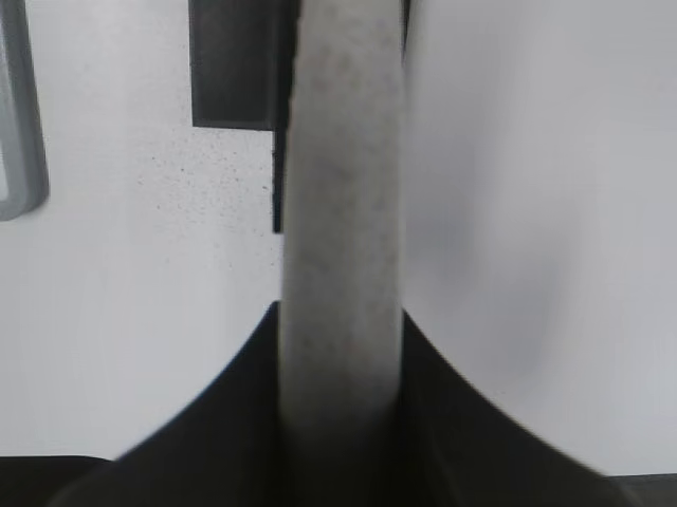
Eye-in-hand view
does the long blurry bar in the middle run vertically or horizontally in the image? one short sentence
It runs vertically.
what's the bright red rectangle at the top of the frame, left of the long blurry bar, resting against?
That rectangle is black or dark grey, not bright red.
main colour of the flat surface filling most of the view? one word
White
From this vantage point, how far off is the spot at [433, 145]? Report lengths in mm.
About 210 mm.
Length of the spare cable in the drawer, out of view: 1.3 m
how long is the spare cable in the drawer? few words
1.3 m
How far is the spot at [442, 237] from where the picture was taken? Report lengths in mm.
About 226 mm.
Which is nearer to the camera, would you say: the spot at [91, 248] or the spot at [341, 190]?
The spot at [341, 190].
